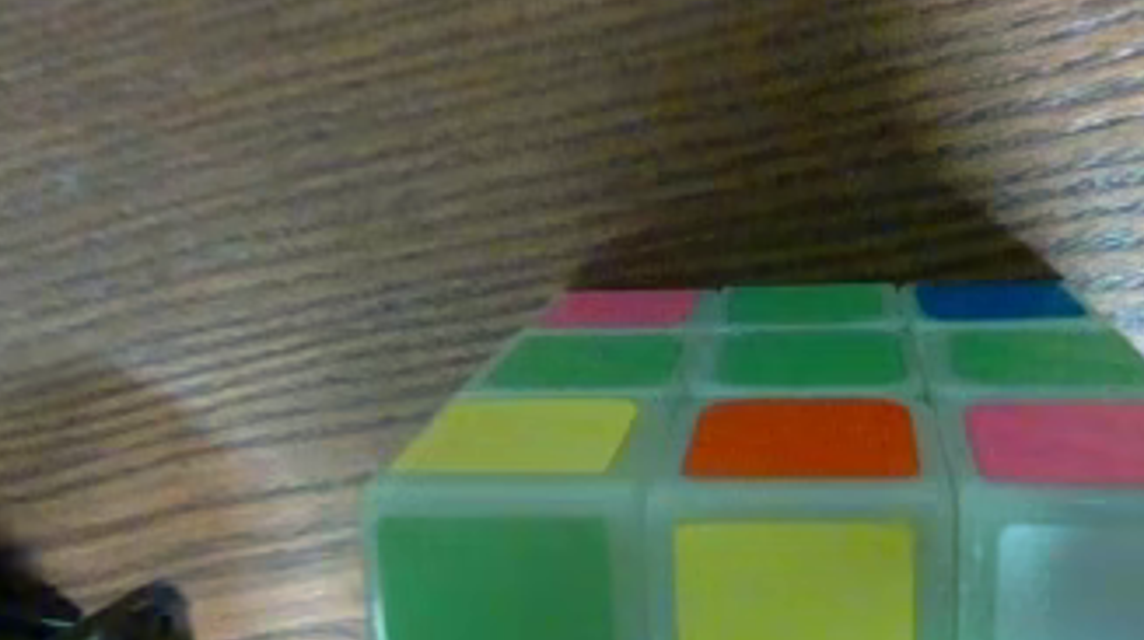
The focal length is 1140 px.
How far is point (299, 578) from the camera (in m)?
0.136
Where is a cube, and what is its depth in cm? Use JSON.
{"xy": [802, 498], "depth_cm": 6.9}
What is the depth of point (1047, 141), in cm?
11.9
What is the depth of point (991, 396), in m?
0.085
